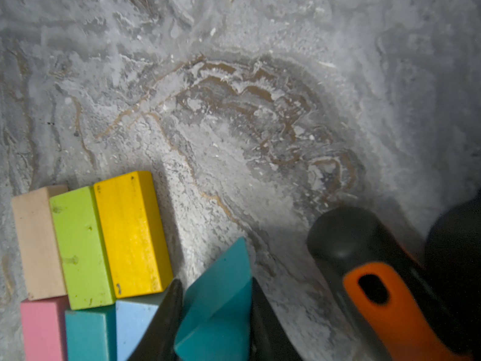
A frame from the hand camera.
Give the two-axis move, ignoring depth, that centers the gripper on the yellow block near (131, 236).
=> Left by 0.044 m / up by 0.014 m.
Give the two-axis move, ignoring depth, that centers the gripper on the light blue block near (134, 324).
=> Left by 0.042 m / down by 0.024 m.
What left-right shift would put the TCP in line with the orange-handled screwdriver near (391, 299)?
=> Right by 0.056 m.
what is distance of the light blue block near (134, 324) to the camera
=> About 0.105 m.
How much more forward travel do the fingers need to be level with the yellow block near (131, 236)?
=> About 0.018 m.
